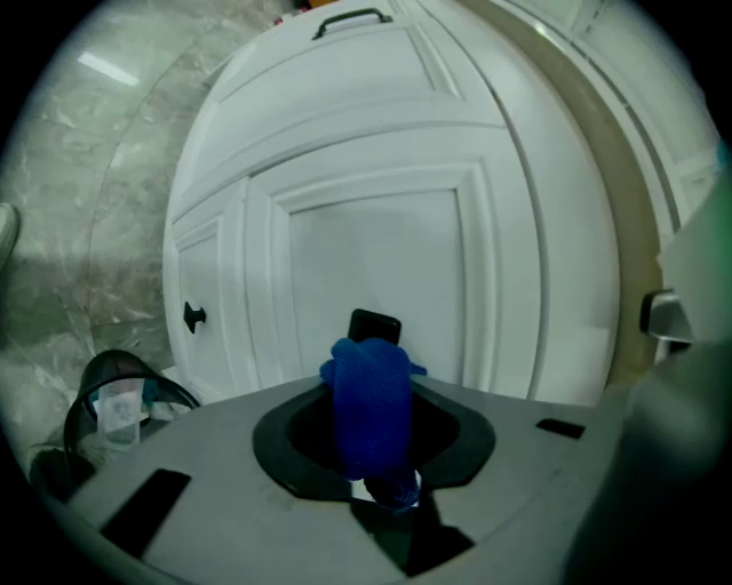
[INFO] deeper of pixel (356, 402) and pixel (350, 293): pixel (350, 293)
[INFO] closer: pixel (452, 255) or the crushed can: not in the image
[INFO] pixel (392, 177) compared to pixel (391, 424), nearer: pixel (391, 424)
[INFO] nearer of the blue cloth and pixel (434, 343): the blue cloth
